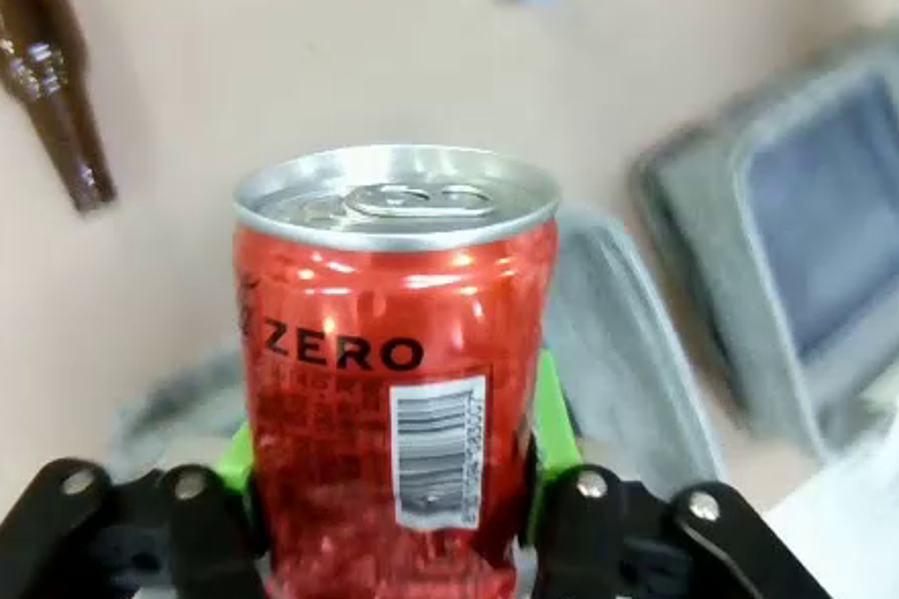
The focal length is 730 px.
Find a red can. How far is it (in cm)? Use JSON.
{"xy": [396, 263], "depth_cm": 9.7}
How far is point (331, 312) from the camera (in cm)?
10.1
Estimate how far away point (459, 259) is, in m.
0.10
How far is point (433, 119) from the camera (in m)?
0.39
